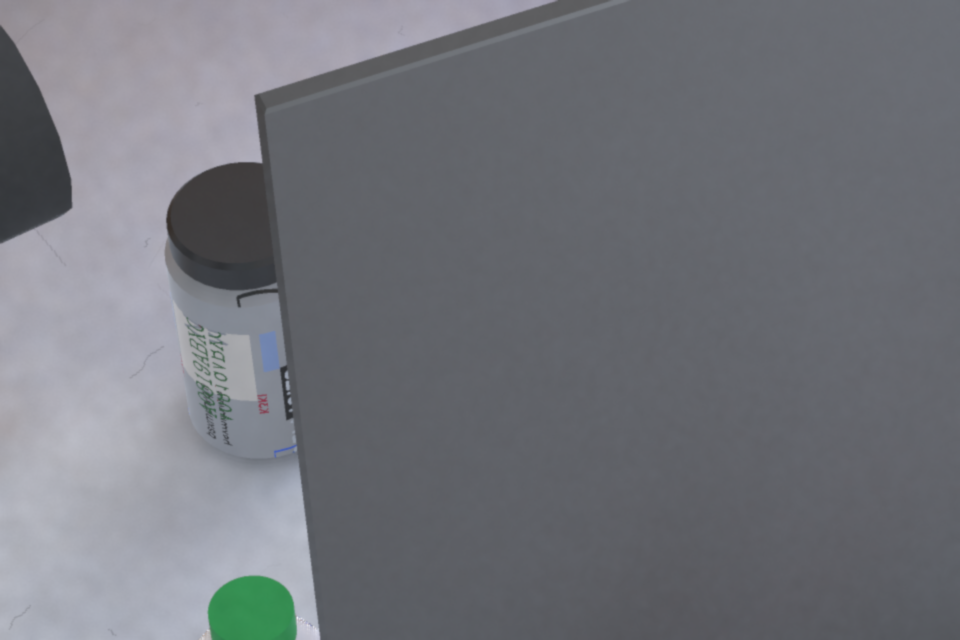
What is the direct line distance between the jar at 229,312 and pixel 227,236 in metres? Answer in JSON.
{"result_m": 0.03}
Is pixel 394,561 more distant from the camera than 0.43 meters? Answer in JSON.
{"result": true}
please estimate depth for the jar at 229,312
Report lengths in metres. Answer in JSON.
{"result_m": 1.31}
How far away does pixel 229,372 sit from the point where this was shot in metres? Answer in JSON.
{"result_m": 1.33}
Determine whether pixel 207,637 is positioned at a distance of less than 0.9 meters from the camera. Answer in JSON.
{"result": false}
